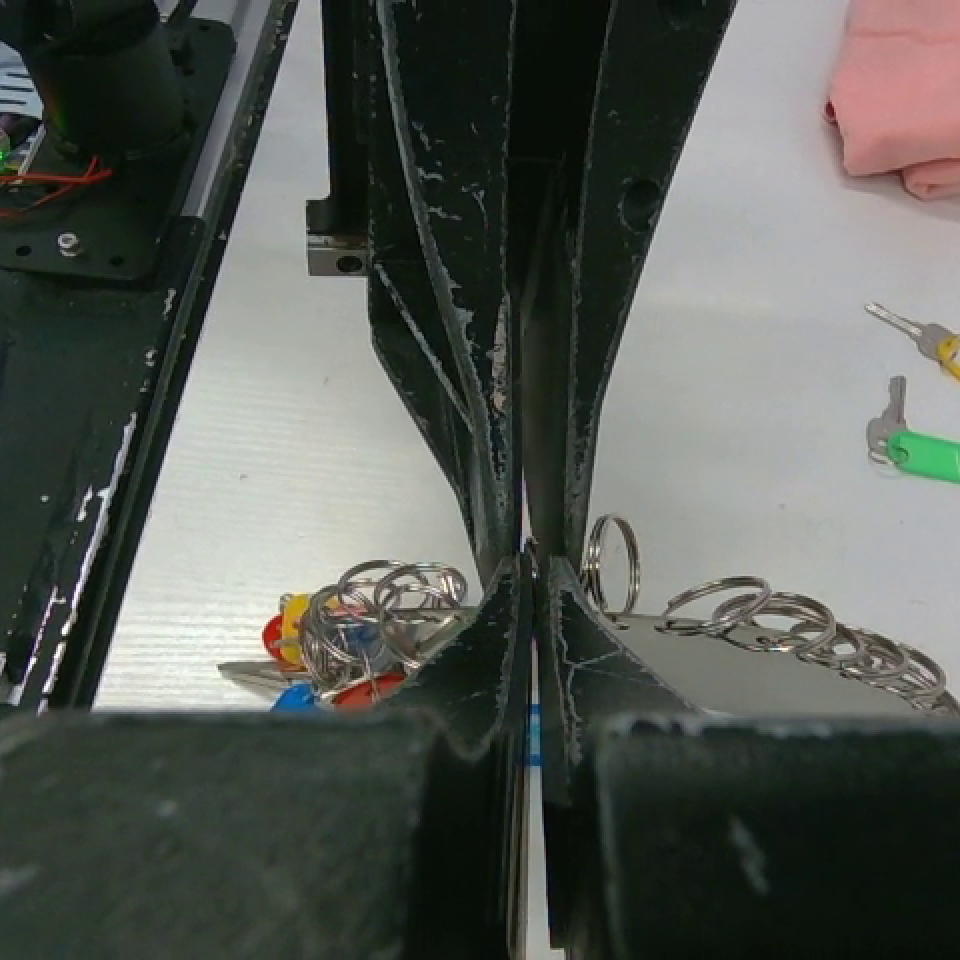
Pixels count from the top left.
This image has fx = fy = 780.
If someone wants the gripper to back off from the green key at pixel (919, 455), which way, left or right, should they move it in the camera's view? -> left
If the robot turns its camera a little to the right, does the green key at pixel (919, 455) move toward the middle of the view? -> yes
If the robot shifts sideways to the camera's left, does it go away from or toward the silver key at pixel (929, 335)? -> away from
